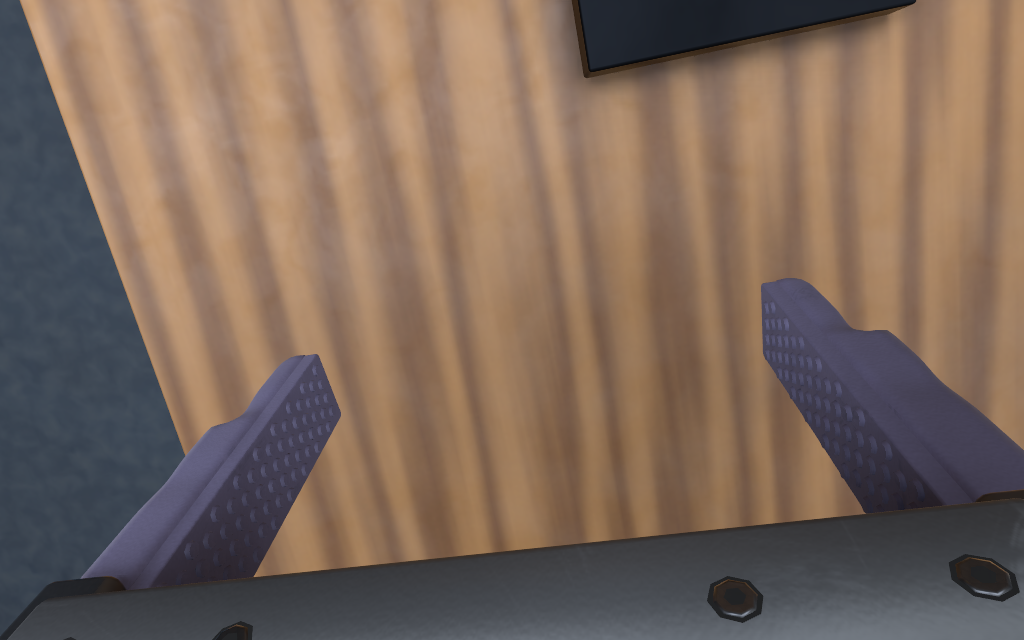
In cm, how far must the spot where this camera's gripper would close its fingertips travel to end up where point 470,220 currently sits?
23.4

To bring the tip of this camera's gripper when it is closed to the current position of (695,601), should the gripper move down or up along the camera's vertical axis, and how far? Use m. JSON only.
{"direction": "down", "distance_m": 0.017}

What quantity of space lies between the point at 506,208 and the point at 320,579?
321 millimetres

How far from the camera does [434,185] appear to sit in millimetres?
368

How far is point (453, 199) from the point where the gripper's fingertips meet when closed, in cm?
23.6

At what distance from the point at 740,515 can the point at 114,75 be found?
0.49 metres

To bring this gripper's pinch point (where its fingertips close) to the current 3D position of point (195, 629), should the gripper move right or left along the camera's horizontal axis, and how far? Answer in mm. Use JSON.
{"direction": "left", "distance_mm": 40}

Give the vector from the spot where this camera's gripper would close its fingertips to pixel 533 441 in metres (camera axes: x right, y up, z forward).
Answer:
(0.009, -0.075, 0.257)

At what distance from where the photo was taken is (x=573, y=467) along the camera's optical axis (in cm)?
41.4

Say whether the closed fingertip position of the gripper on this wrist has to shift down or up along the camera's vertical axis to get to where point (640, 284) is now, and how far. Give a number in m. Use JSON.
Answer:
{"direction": "up", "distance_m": 0.031}

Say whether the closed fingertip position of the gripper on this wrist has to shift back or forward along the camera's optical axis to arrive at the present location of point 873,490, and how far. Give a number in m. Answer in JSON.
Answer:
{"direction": "back", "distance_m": 0.058}

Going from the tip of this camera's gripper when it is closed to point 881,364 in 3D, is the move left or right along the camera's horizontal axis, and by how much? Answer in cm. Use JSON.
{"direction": "right", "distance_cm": 5.7}

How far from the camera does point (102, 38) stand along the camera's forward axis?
0.35 meters

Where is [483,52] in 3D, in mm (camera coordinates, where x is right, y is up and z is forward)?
(-17, 157, 350)

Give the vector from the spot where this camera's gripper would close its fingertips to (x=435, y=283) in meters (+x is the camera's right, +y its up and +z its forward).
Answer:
(-0.055, 0.032, 0.230)

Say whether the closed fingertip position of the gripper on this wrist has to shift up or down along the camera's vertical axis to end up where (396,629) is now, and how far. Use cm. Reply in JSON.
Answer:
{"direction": "down", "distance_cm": 2.2}

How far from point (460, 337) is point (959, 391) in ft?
1.11

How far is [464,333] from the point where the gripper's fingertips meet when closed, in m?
0.24

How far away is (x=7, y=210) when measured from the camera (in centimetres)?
120.2

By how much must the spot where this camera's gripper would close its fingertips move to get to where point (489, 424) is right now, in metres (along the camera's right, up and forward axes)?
(-0.021, -0.062, 0.254)
